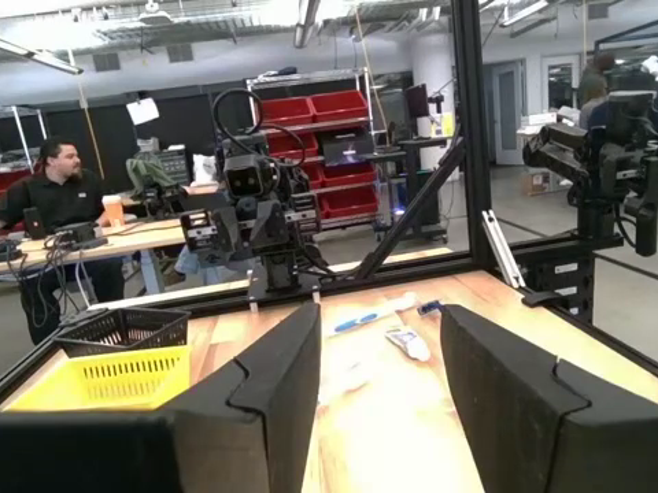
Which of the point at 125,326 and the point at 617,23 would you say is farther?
the point at 617,23

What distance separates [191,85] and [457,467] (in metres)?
4.86

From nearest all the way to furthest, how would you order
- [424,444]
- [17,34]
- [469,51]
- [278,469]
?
[278,469], [424,444], [469,51], [17,34]

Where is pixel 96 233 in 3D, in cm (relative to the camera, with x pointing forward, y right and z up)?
(216.9, -111.9, 6.2)

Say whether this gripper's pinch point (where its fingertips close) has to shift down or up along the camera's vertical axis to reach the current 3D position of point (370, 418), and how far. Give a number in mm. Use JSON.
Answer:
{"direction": "down", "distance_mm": 146}

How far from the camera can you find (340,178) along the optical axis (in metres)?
4.15

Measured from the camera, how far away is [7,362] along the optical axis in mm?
2668

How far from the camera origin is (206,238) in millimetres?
595

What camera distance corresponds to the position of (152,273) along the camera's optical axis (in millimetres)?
2331

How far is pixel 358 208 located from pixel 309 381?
425.5 cm

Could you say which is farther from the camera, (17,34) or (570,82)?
(570,82)

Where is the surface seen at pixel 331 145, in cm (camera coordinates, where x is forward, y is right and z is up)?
(396.8, 2.2, 89.6)

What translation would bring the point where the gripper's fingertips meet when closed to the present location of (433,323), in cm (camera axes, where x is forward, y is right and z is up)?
(49.9, 13.1, -8.7)

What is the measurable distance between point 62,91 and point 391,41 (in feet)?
10.93

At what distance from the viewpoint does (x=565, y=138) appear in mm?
809

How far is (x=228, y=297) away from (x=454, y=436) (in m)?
0.52

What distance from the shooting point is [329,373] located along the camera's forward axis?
1.706 ft

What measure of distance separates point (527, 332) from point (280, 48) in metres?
4.71

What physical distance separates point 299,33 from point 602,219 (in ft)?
14.35

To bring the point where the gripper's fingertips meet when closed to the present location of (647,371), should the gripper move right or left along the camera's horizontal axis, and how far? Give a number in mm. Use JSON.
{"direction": "right", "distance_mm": 306}

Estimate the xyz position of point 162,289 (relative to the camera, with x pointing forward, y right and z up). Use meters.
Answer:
(2.383, -0.883, -0.230)

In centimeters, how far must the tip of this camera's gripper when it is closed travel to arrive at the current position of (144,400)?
48.3

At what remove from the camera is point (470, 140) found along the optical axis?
73.7 centimetres

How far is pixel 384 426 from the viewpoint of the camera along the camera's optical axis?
16.15 inches

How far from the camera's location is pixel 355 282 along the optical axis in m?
0.77

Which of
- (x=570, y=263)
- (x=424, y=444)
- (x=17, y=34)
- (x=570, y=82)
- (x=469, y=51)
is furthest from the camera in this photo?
(x=570, y=82)

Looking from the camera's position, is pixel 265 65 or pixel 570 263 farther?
pixel 265 65
